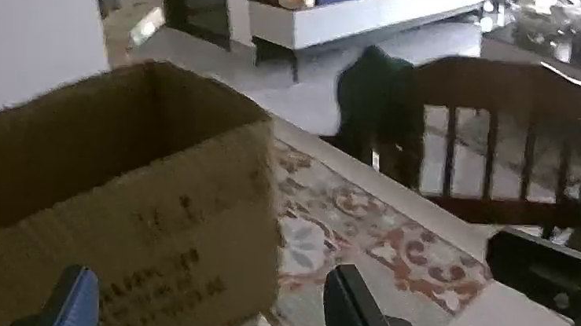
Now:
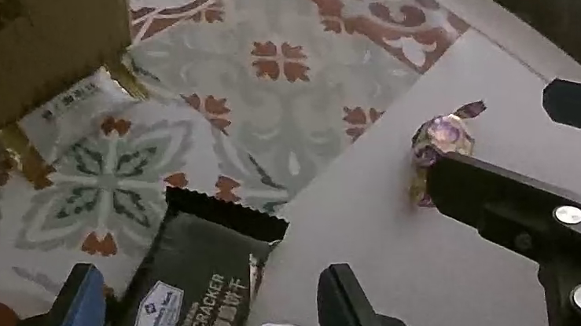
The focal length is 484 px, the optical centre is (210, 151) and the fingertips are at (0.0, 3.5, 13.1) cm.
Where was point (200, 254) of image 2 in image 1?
out of view
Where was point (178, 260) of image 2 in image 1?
out of view
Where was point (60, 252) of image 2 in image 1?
out of view
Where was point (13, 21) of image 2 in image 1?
[219, 293]
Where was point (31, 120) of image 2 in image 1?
out of view
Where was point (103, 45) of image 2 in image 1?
[262, 303]
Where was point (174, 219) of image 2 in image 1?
out of view
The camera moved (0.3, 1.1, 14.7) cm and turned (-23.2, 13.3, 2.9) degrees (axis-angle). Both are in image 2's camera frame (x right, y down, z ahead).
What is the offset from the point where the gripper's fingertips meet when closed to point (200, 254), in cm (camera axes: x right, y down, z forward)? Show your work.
Same point in image 1: out of view, so can't triangulate
Depth by eye ≈ 14.2 cm
Right of the camera = (x - centre x) · depth / focal length = (200 - 210) · 14.2 / 484 = -0.3 cm
Down from the camera = (y - centre y) · depth / focal length = (254 - 151) · 14.2 / 484 = 3.0 cm
From the fingertips = (right, down, depth) - fingertips = (-0.3, 3.0, 14.2) - (0.0, 3.5, 13.1) = (-0.3, -0.5, 1.1) cm
Between the fingers? maybe
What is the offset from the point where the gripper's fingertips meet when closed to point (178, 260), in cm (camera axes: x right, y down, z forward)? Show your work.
Same point in image 1: out of view, so can't triangulate
Depth by eye ≈ 13.9 cm
Right of the camera = (x - centre x) · depth / focal length = (178 - 210) · 13.9 / 484 = -0.9 cm
Down from the camera = (y - centre y) · depth / focal length = (260 - 151) · 13.9 / 484 = 3.1 cm
From the fingertips = (right, down, depth) - fingertips = (-0.9, 3.1, 13.9) - (0.0, 3.5, 13.1) = (-0.9, -0.4, 0.8) cm
Between the fingers? maybe
